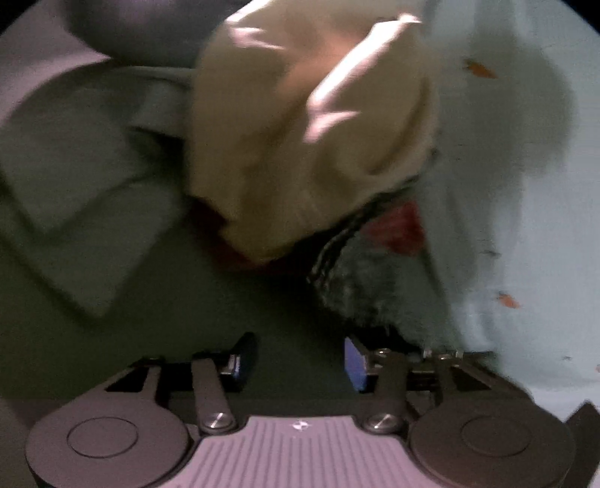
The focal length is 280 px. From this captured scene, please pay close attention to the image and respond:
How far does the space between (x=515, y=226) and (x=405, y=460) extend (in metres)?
0.591

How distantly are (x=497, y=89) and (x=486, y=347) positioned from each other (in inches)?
23.52

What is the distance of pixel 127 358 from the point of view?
0.141 m

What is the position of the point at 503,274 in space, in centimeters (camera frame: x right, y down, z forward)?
(44.0, 1.6, 49.4)

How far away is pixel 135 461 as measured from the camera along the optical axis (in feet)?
0.129

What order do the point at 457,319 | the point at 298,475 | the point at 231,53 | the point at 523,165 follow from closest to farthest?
the point at 298,475 < the point at 231,53 < the point at 523,165 < the point at 457,319

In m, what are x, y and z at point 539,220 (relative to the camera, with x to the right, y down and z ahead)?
(0.490, -0.096, 0.414)

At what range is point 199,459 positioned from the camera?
4.5cm

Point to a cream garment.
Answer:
[300,150]

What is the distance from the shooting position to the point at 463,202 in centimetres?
48.1

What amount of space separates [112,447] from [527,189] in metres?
0.643

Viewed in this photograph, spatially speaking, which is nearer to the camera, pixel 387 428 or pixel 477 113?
pixel 387 428

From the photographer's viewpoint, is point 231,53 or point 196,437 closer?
point 196,437

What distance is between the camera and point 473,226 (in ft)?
1.611

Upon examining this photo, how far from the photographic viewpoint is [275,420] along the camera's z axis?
2.33 inches

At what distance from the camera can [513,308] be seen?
508 millimetres

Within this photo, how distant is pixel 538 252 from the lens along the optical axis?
0.437 metres

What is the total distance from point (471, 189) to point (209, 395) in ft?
1.862
